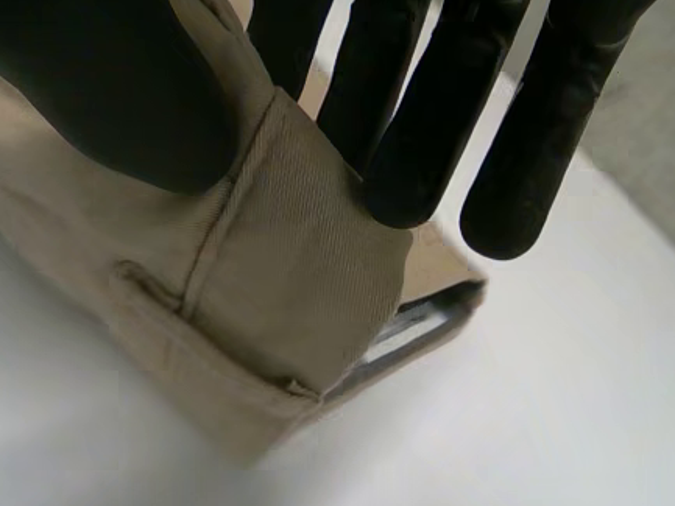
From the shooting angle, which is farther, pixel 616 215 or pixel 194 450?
pixel 616 215

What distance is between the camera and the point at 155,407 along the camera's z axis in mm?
251

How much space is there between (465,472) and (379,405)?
0.056 m

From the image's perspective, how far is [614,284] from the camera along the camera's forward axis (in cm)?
55.7

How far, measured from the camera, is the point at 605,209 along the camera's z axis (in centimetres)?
66.8

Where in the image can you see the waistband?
[272,246]

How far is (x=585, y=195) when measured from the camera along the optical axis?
663mm

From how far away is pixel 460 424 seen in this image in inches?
13.34

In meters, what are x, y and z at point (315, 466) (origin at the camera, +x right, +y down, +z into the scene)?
(-0.010, 0.095, 0.273)

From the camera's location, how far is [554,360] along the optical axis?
0.425 metres

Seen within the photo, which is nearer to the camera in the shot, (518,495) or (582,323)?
(518,495)

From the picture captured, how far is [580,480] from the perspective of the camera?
14.38 inches

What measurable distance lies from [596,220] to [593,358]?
0.223 meters

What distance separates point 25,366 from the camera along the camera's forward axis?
0.232m

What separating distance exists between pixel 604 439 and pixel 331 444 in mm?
212

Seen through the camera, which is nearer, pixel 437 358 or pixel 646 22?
pixel 437 358

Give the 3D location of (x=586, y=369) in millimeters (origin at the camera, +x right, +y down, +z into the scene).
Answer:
(176, 82, 441)

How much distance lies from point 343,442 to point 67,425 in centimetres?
12.4
